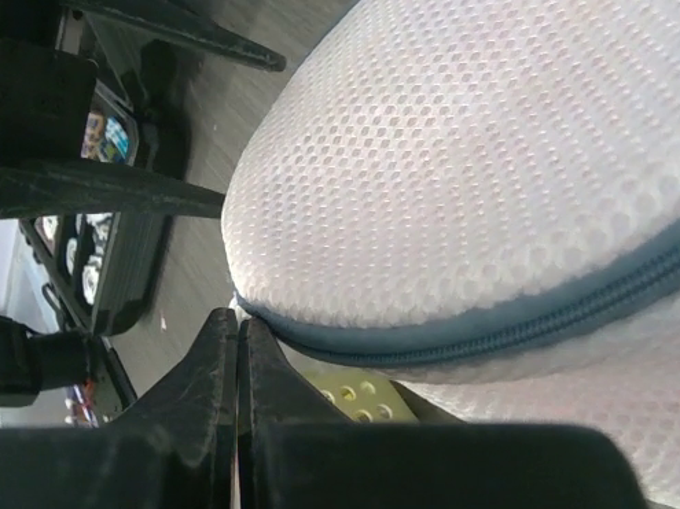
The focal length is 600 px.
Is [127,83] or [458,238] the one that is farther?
[127,83]

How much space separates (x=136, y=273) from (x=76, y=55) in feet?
1.097

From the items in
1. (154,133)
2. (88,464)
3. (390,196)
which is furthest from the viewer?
(154,133)

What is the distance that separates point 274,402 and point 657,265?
72 mm

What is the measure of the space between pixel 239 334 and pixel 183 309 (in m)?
0.395

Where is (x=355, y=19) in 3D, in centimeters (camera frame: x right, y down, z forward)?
(0.4, -7.1, 18.2)

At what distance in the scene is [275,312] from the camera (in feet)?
0.468

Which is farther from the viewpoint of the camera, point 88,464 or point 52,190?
point 52,190

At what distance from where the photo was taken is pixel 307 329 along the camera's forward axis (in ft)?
0.448

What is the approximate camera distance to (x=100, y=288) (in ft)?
1.609

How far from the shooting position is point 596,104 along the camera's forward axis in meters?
0.128

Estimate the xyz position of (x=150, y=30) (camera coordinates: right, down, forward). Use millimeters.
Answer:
(-59, -70, 179)

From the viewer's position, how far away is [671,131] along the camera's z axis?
118 millimetres

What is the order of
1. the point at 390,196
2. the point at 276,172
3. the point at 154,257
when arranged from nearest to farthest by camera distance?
the point at 390,196 < the point at 276,172 < the point at 154,257

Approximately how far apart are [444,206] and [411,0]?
7.4cm

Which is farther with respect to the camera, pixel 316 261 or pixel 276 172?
pixel 276 172

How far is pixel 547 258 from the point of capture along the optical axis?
11.8 cm

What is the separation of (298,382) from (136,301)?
0.466 m

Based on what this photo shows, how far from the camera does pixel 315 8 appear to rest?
0.370 metres

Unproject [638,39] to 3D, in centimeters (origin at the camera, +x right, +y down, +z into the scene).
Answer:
(6.0, -4.4, 13.0)

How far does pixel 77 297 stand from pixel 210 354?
19.11 inches

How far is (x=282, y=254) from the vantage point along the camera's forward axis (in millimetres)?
149

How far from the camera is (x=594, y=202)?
0.389 ft
